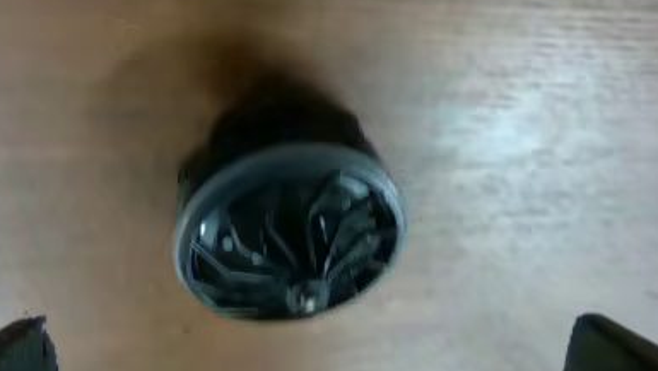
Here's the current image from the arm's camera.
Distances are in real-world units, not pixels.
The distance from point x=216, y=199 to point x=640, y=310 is 17.5 centimetres.
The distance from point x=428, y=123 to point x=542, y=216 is 5.5 centimetres.
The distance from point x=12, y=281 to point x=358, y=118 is 9.7 centimetres.
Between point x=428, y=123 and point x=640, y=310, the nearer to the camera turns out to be point x=428, y=123.
